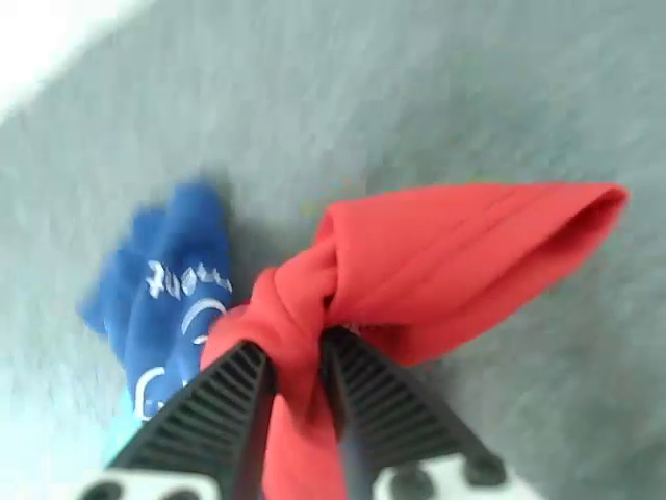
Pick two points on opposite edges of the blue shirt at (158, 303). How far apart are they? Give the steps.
Actual size ≈ 13.4 cm
Opposite edges: (123, 366), (220, 195)
Size in pixels = √((220 - 123)² + (366 - 195)²) = 197 px
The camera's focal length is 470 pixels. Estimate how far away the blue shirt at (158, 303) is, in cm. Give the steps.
Distance = focal length · actual size / size in pixels = 470 · 13.4 / 197 = 32.0 cm
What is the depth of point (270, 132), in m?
0.332
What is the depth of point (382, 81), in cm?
31.3
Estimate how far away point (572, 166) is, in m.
0.278
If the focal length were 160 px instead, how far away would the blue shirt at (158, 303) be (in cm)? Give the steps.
Distance = focal length · actual size / size in pixels = 160 · 13.4 / 197 = 10.9 cm
